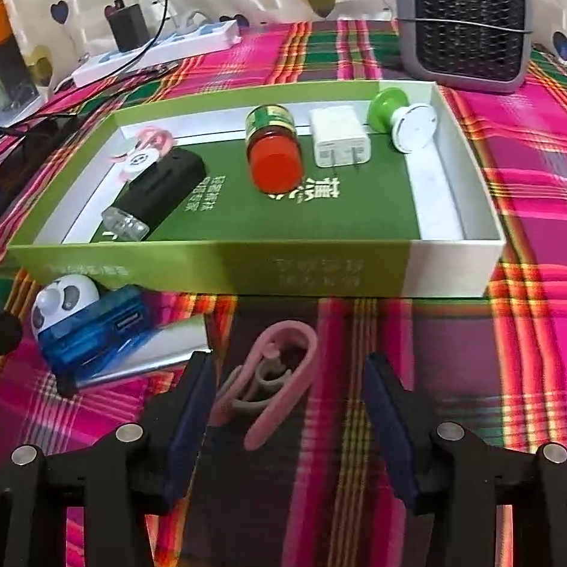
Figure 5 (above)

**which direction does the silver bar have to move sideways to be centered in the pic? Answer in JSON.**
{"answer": "right"}

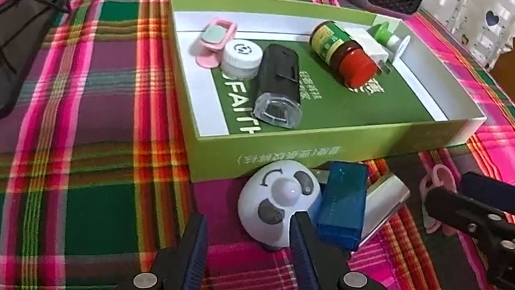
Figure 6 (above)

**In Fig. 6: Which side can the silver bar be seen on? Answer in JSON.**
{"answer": "right"}

